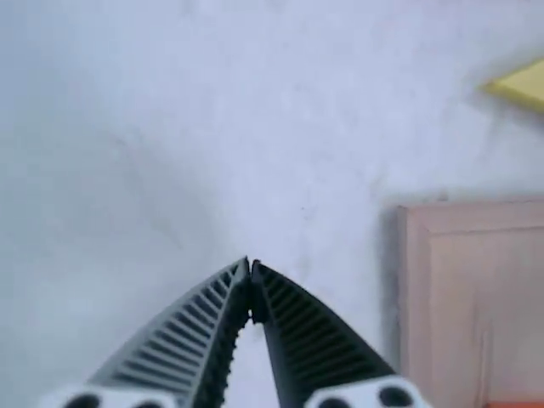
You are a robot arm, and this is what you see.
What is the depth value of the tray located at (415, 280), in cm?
It's roughly 14.6 centimetres from the lens.
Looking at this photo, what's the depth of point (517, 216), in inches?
Around 5.6 inches.
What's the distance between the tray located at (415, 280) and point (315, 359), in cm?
Around 7.4 centimetres.
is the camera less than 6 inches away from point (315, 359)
yes
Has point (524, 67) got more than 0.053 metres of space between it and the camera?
yes
